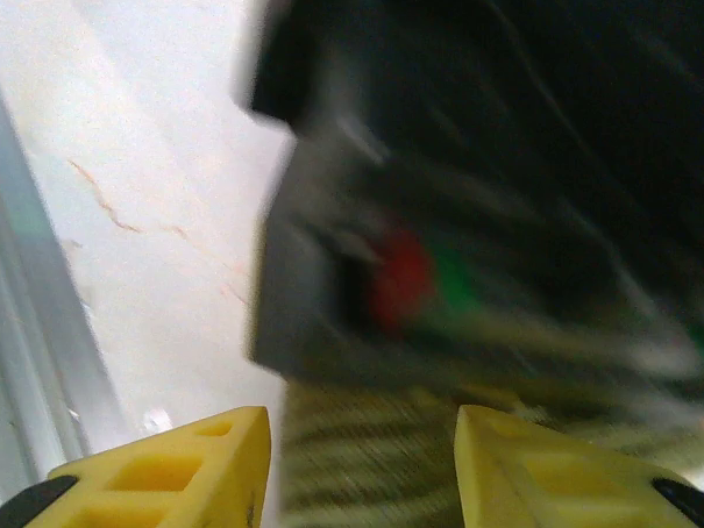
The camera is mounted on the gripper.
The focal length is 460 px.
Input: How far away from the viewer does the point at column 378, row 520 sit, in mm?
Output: 89
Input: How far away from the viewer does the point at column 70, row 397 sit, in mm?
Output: 144
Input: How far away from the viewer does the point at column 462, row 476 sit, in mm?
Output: 89
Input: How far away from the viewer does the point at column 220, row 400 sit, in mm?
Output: 140
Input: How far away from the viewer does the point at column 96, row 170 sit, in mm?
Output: 180
